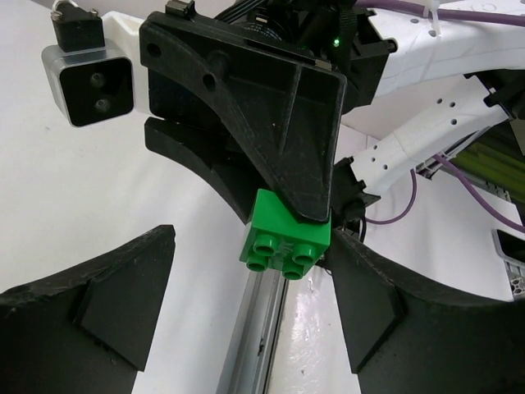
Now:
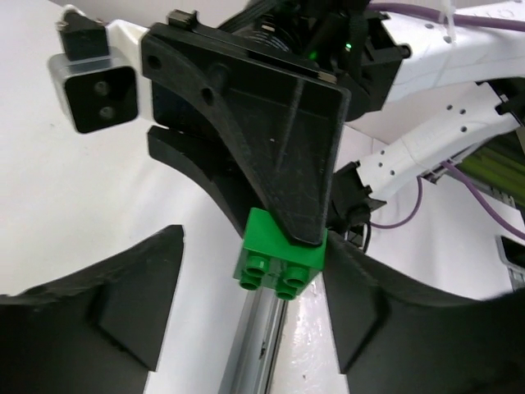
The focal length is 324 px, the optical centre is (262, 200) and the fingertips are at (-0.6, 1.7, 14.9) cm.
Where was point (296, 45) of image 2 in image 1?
[289, 37]
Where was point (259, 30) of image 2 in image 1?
[254, 22]
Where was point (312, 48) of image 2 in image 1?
[303, 41]
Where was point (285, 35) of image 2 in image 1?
[278, 27]
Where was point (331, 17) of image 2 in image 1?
[322, 11]
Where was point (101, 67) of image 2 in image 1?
[96, 58]
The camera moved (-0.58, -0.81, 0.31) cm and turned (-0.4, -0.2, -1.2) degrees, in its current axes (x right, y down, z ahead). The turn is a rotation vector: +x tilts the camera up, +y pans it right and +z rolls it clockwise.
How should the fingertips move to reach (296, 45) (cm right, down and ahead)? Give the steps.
In image 1: (289, 37)
Lens distortion: small
Corrected for the turn = (289, 37) rotated by (0.4, 0.2, 1.2) degrees = (294, 35)
Disparity in y = 35 − 45 = -10 px
Pixels from centre = 35 − 200 = -165 px
Depth = (focal length × move down − pixels from centre × move ahead) / disparity = (324 × (-0.81) − (-165) × 0.31) / (-10) = (-262.44 − (-51.15)) / (-10) = -211.29 / (-10) = 21.1 cm
Right of the camera = (x − centre x) × depth / focal length = (296 − 262) × 21.1 / 324 = 2.2 cm
Down from the camera = (y − centre y) × depth / focal length = (45 − 200) × 21.1 / 324 = -10.1 cm
Offset = (right, down, depth) − fingertips = (2.2, -10.1, 21.1) − (-0.6, 1.7, 14.9) = (2.8, -11.8, 6.2) cm
Between the fingers? no
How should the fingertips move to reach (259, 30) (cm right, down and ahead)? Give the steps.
In image 1: (254, 22)
Lens distortion: small
Corrected for the turn = (254, 22) rotated by (0.4, 0.2, 1.2) degrees = (259, 19)
Disparity in y = 19 − 30 = -11 px
Pixels from centre = 19 − 200 = -181 px
Depth = (focal length × move down − pixels from centre × move ahead) / disparity = (324 × (-0.81) − (-181) × 0.31) / (-11) = (-262.44 − (-56.11)) / (-11) = -206.33 / (-11) = 18.8 cm
Right of the camera = (x − centre x) × depth / focal length = (259 − 262) × 18.8 / 324 = -0.2 cm
Down from the camera = (y − centre y) × depth / focal length = (30 − 200) × 18.8 / 324 = -9.9 cm
Offset = (right, down, depth) − fingertips = (-0.2, -9.9, 18.8) − (-0.6, 1.7, 14.9) = (0.4, -11.6, 3.9) cm
Between the fingers? no
